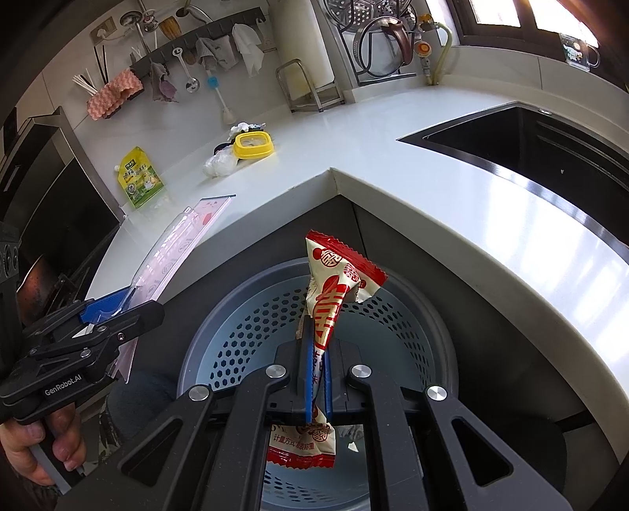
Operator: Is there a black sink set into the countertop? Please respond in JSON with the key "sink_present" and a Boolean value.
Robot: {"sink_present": true}
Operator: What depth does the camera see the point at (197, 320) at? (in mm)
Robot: About 290 mm from the camera.
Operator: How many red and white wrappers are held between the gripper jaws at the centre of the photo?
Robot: One wrapper
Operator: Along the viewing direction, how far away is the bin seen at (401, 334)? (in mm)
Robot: Depth: 249 mm.
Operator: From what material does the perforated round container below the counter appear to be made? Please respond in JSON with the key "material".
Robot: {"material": "plastic"}
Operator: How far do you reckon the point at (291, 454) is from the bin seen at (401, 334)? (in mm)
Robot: Around 195 mm, point to point.
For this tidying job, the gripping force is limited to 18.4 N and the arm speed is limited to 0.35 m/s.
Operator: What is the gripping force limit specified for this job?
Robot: 18.4 N
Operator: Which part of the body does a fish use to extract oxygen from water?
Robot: A fish uses its gills to extract oxygen from water.
